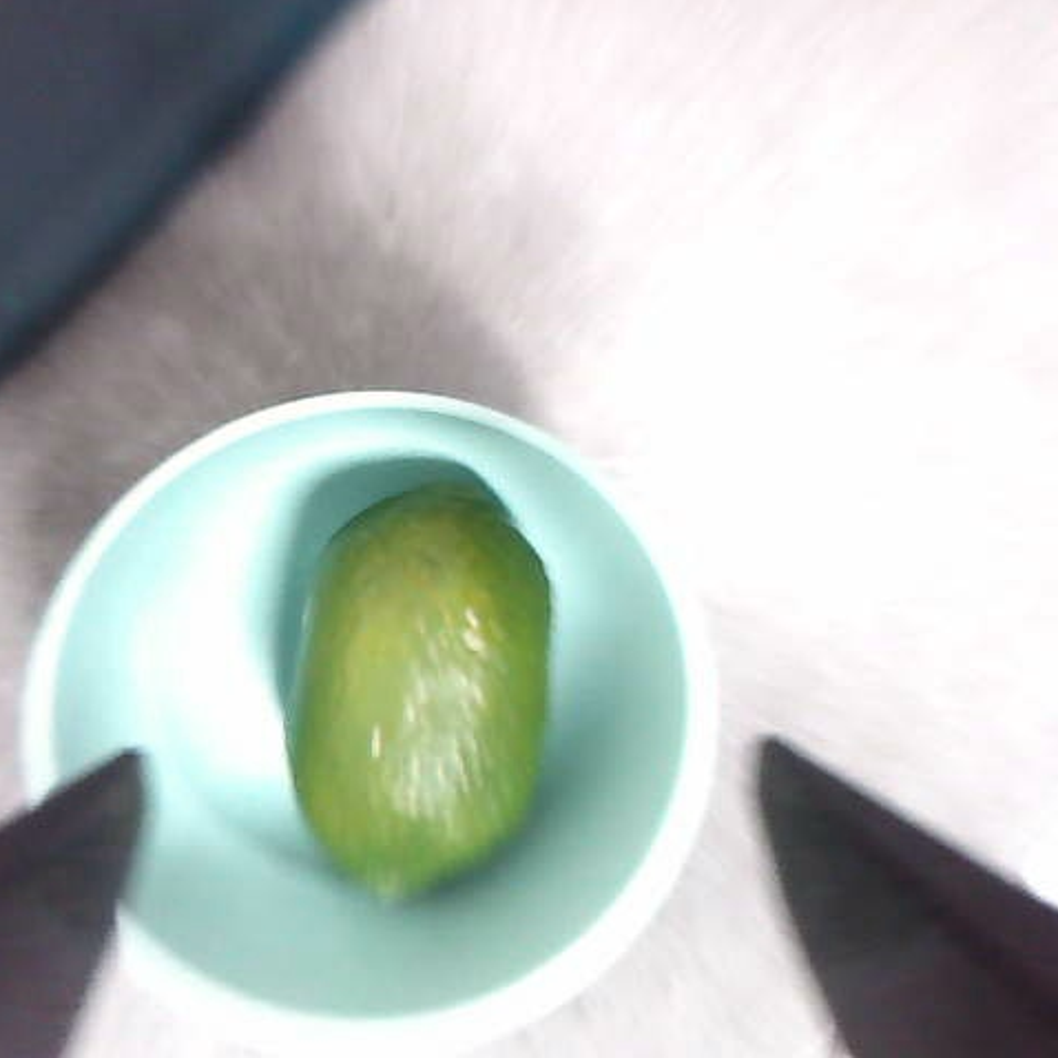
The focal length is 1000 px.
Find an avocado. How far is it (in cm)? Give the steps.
Pixel: (426, 636)
Edges: (405, 894), (436, 486)
Apparent span = sqrt((436 - 405)^2 + (894 - 486)^2) = 409 px
Physical span ≈ 8.2 cm
Depth = focal length * physical span / apparent span = 1000 * 8.2 / 409 = 20.0 cm
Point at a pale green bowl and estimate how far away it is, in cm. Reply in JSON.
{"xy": [164, 647], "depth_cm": 23.2}
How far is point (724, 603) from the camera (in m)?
0.24
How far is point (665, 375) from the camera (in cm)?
23.6
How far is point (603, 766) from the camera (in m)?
0.21
